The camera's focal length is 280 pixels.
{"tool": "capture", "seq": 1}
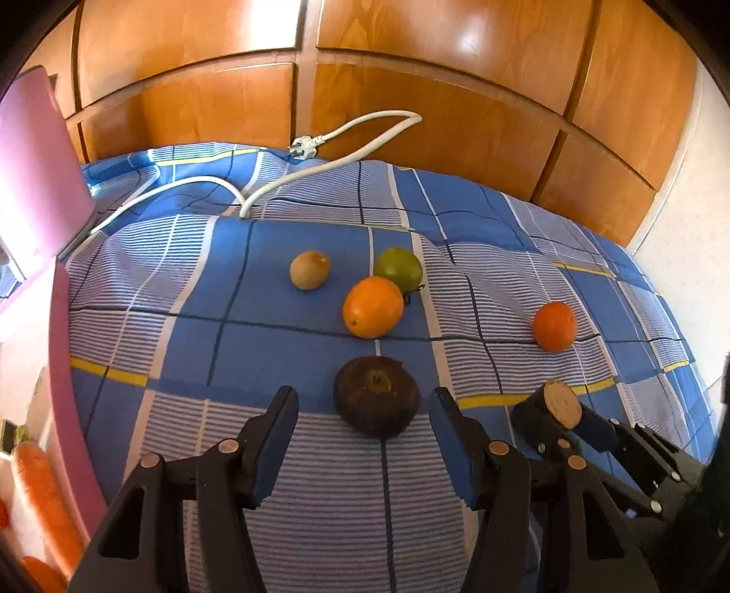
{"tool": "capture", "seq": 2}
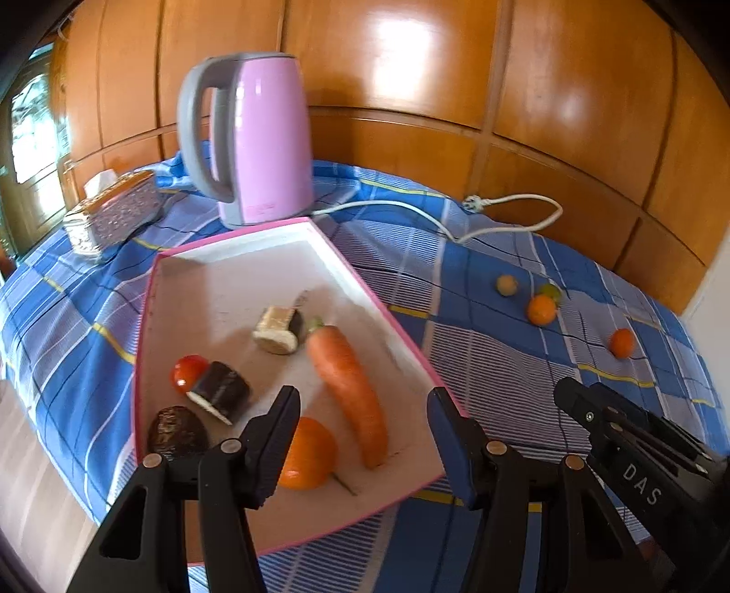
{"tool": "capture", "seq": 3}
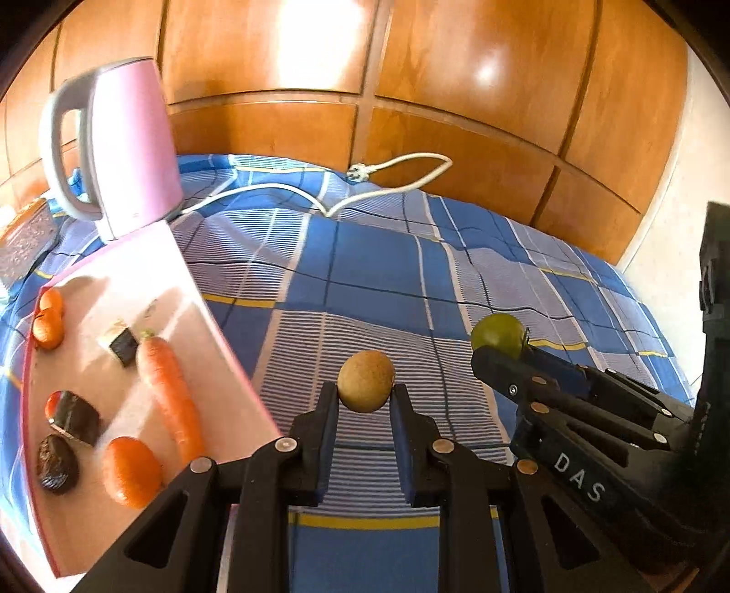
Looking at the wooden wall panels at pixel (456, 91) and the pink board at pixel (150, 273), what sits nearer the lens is the pink board.
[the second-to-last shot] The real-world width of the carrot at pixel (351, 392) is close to 2.5 cm.
